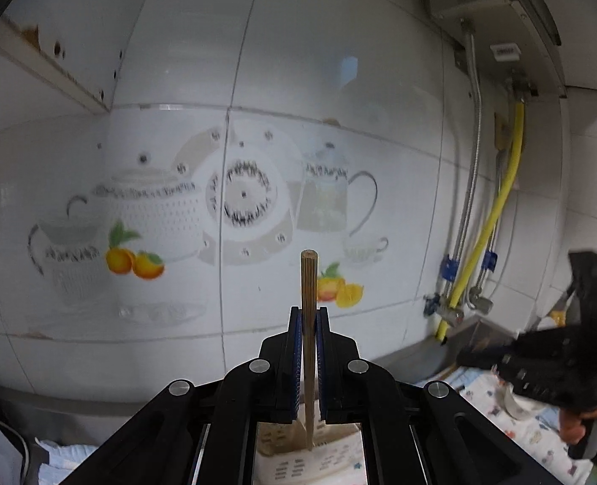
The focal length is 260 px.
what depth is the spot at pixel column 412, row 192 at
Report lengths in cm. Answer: 35.5
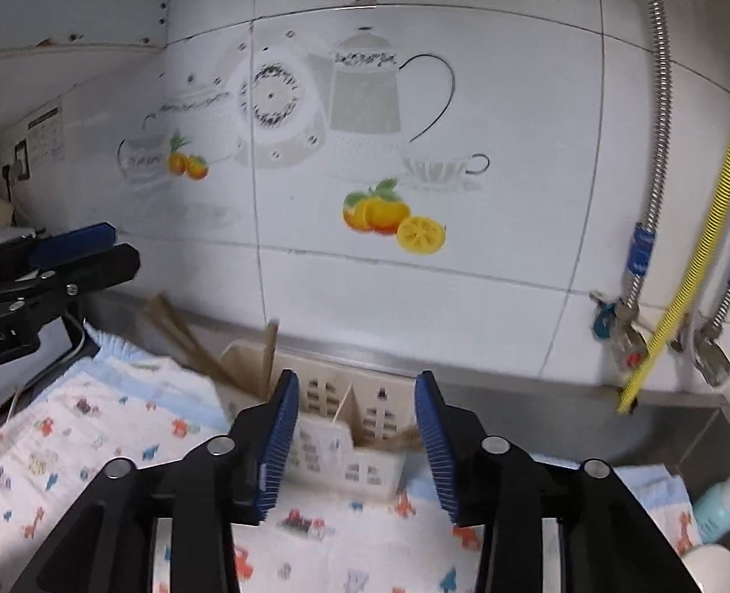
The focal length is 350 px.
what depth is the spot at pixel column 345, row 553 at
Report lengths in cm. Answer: 28.0
